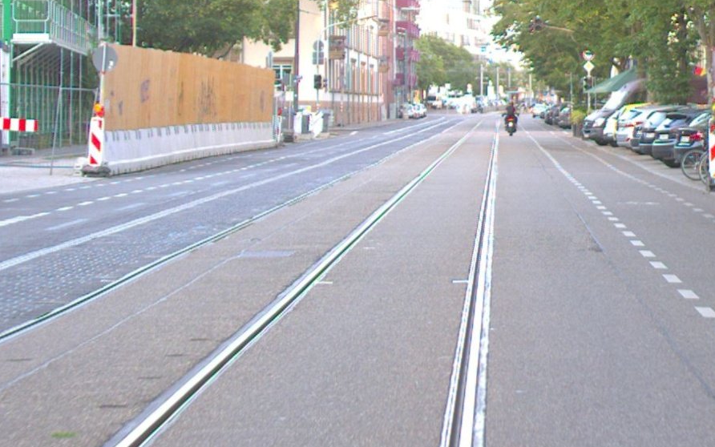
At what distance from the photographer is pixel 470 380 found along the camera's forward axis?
14913 millimetres

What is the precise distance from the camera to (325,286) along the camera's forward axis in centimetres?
2281

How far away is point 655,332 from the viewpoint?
18.3 metres

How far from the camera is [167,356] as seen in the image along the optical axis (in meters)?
16.4

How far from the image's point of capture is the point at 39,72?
2960 inches

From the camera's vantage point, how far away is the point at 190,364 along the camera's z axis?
1591cm

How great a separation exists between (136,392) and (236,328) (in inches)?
162

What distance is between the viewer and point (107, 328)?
18.6 meters

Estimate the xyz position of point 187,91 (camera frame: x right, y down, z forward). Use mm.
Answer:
(-4444, -3439, 72313)

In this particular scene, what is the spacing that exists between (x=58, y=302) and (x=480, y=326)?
4.03m

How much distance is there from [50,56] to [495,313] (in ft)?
193

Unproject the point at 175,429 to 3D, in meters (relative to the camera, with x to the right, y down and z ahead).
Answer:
(-0.84, 0.95, 12.86)

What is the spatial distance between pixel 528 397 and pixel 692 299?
25.1 feet

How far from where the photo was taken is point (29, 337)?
18397 mm

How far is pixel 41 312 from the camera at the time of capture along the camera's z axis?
67.1 feet

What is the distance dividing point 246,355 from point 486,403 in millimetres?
3027

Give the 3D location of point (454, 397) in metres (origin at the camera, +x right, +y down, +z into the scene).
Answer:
(0.49, 0.88, 14.04)
